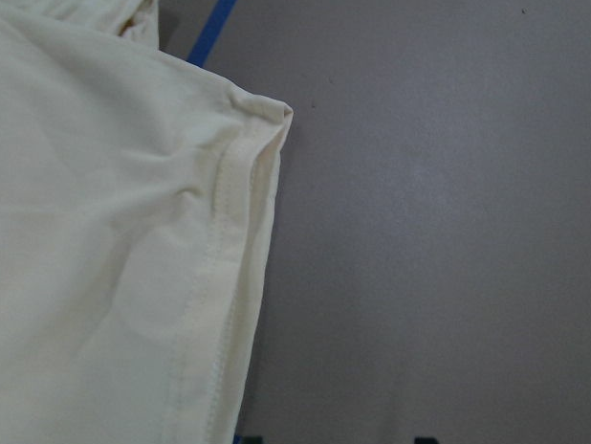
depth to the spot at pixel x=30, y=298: 204 mm
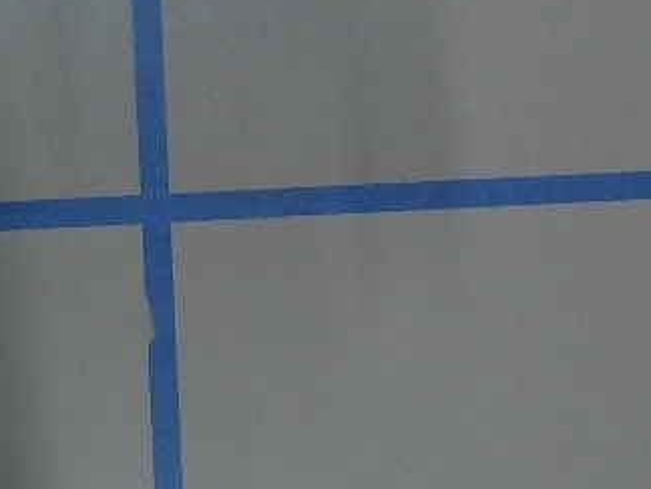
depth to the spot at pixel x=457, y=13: 336 mm
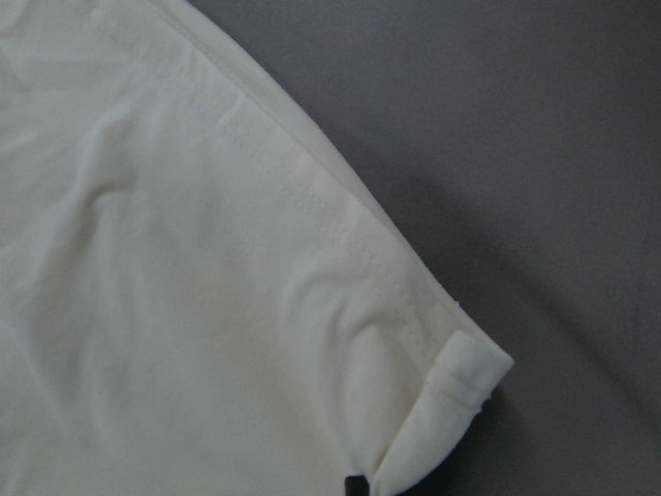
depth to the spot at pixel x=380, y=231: 171 mm
